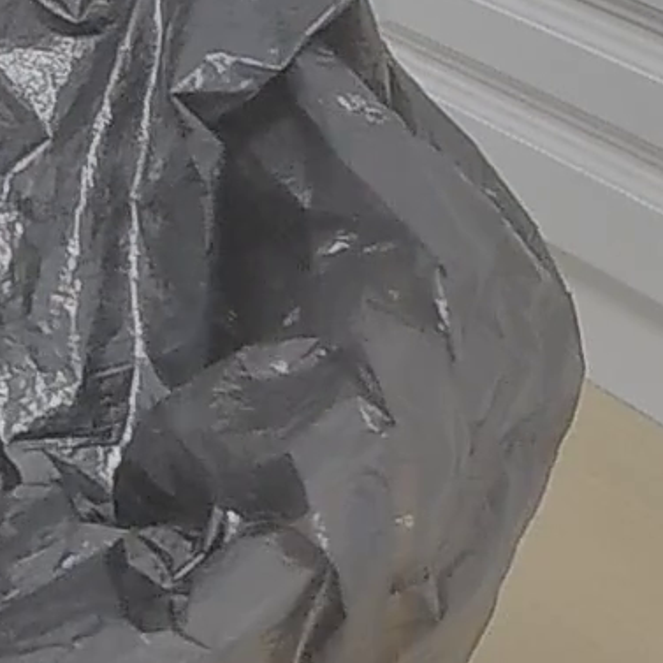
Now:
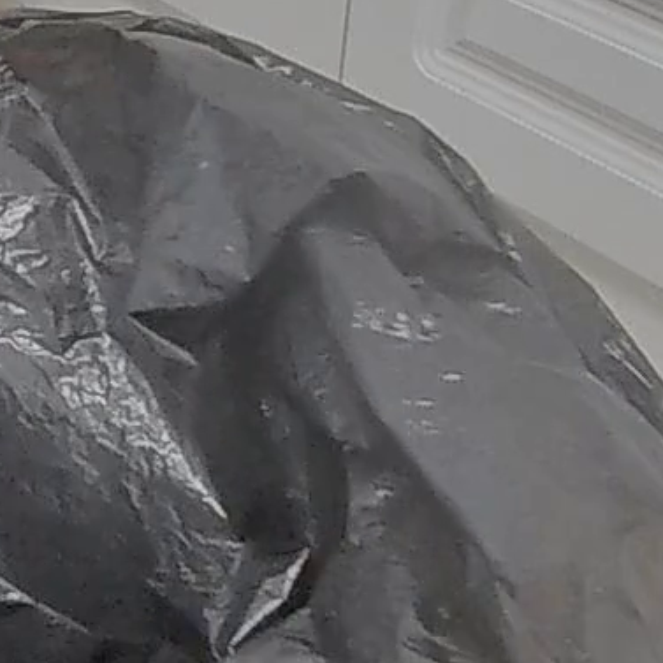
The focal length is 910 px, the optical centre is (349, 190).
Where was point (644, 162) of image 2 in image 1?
[563, 137]
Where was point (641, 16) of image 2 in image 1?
out of view
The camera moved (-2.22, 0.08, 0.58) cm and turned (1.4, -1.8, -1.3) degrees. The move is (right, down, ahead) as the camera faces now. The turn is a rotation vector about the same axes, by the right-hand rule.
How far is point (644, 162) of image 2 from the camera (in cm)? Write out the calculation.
In image 1: (563, 137)
Lens distortion: too large to triangulate
Estimated depth: about 40.5 cm
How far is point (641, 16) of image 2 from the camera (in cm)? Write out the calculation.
In image 1: out of view, so can't triangulate
Estimated depth: about 37.9 cm
